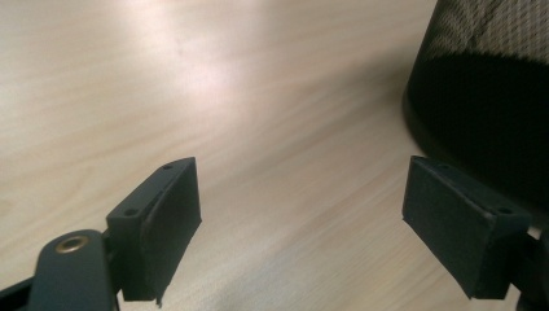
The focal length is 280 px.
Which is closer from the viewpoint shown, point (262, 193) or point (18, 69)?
point (262, 193)

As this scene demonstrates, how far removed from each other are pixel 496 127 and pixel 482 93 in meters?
0.023

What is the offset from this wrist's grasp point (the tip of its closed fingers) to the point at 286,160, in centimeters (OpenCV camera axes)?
(-0.1, -0.3, 8.6)

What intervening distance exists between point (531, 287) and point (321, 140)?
0.520ft

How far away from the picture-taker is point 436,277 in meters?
0.152

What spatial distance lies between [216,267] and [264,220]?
3.7 cm

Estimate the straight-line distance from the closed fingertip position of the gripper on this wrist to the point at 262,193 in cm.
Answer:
7.1

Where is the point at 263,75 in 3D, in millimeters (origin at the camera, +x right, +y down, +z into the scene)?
(-9, -74, 261)

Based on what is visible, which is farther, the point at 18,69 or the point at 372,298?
the point at 18,69

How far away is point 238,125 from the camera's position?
0.217 meters

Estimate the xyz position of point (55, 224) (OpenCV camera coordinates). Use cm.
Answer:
(-12.3, 3.9, 15.7)

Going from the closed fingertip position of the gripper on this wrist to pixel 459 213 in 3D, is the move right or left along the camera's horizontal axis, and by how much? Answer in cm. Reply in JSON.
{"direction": "right", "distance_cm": 3.8}

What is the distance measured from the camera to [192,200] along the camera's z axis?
8.8 cm

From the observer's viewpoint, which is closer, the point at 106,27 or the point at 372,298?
the point at 372,298

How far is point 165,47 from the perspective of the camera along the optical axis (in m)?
0.284

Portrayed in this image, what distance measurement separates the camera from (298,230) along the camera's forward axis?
0.166 metres

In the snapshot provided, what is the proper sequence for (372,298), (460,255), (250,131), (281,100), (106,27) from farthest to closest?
(106,27)
(281,100)
(250,131)
(372,298)
(460,255)

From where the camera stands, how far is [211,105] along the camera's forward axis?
0.229m

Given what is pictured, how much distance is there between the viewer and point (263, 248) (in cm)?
15.7

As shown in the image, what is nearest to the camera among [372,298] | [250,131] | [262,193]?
[372,298]

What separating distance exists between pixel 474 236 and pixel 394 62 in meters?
0.265

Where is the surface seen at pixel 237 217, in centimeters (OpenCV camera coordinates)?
(-2.1, 3.7, 16.8)

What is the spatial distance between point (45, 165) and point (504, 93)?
0.945 feet

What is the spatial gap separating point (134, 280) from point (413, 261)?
14.9 centimetres

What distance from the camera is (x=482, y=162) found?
186 mm

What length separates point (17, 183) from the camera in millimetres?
172

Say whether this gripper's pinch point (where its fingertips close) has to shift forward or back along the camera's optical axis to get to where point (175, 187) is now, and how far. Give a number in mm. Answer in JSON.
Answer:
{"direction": "back", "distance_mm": 35}
